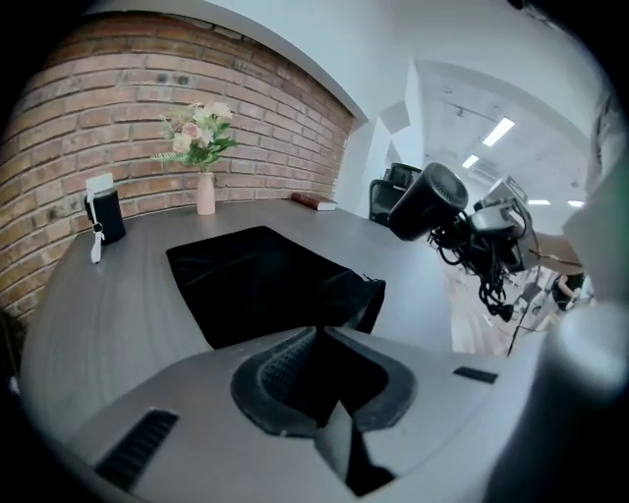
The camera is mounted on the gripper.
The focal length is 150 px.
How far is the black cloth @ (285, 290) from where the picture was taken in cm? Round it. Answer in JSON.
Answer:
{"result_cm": 22}
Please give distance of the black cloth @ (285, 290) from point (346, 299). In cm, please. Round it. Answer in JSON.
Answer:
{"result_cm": 10}
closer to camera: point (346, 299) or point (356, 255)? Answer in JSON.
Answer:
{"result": "point (346, 299)"}
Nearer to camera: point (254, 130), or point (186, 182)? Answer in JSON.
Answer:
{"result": "point (186, 182)"}
